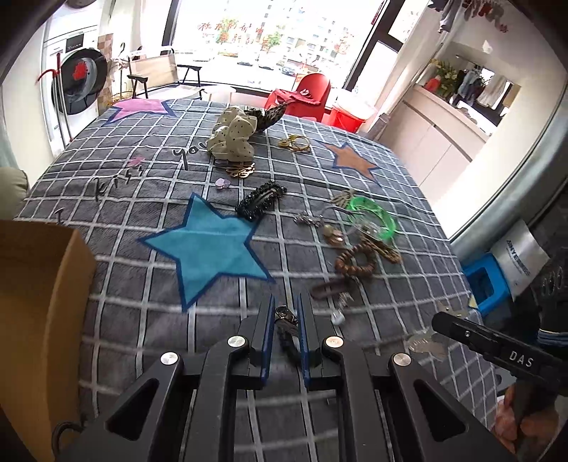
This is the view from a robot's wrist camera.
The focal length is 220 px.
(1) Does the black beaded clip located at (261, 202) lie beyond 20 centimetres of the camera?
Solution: Yes
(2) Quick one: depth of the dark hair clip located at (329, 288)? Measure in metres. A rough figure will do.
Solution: Maybe 0.21 metres.
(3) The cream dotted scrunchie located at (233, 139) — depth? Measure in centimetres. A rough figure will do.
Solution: The cream dotted scrunchie located at (233, 139) sits about 26 centimetres away.
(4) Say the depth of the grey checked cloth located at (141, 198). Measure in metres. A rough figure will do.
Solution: 0.21 metres.
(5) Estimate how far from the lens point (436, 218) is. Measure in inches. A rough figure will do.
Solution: It's about 16 inches away.
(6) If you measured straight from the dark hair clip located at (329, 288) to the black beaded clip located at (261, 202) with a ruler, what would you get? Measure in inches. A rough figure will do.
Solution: Looks like 5 inches.
